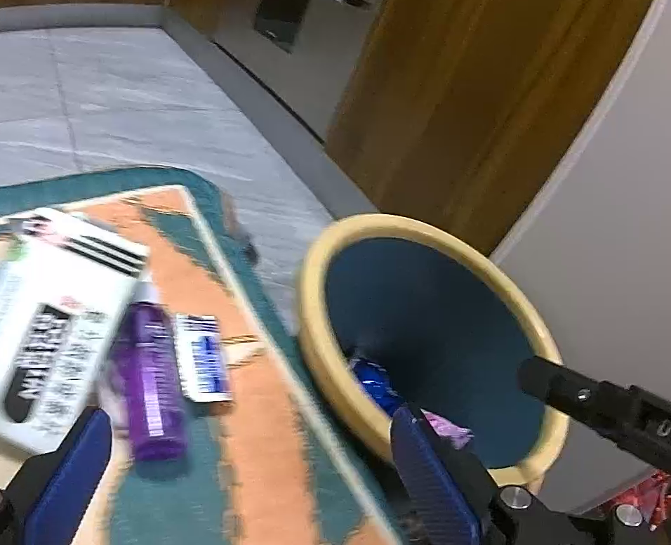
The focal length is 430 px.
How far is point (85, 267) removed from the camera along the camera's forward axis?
7.90 inches

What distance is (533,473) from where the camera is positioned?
0.25 meters

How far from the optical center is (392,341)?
1.598ft

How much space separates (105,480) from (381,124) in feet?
2.17

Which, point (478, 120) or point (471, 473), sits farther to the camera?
point (478, 120)

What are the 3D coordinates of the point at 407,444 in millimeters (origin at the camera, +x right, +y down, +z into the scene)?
(20, 43, 103)

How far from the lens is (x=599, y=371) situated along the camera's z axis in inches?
14.81

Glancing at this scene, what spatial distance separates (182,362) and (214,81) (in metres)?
1.11

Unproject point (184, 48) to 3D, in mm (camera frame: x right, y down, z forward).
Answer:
(-463, -762, 1241)

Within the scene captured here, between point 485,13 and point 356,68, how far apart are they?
10.78 inches

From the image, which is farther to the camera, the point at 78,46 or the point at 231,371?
the point at 78,46

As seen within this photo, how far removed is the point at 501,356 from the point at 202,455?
313mm

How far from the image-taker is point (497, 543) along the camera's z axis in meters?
0.07

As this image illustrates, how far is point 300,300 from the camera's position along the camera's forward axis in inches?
10.96

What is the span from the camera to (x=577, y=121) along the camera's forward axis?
45.2cm

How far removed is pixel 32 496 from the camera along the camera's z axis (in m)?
0.06

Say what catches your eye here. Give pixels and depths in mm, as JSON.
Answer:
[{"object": "bin", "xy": [406, 234], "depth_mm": 403}, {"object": "small blue-and-white packet", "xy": [205, 357], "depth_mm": 235}, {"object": "white medicine box", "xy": [49, 333], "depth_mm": 179}, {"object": "purple bottle", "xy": [151, 382], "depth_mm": 198}]
